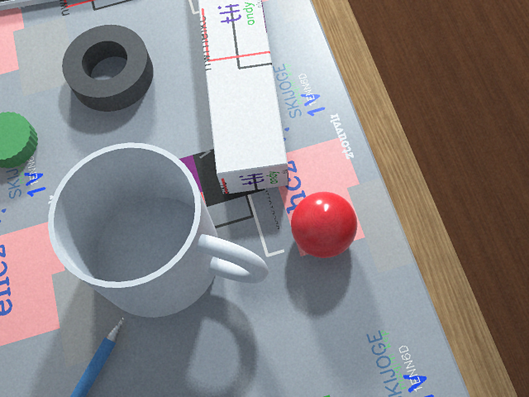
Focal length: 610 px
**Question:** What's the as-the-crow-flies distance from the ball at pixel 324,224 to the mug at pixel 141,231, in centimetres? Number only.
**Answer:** 12.0

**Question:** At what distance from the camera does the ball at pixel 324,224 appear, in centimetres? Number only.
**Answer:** 34.9

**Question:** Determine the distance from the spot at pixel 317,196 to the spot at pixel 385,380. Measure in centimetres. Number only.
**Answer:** 11.3

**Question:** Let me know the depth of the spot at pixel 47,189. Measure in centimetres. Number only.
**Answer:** 41.1

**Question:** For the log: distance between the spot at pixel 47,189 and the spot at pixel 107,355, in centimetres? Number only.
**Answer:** 12.2

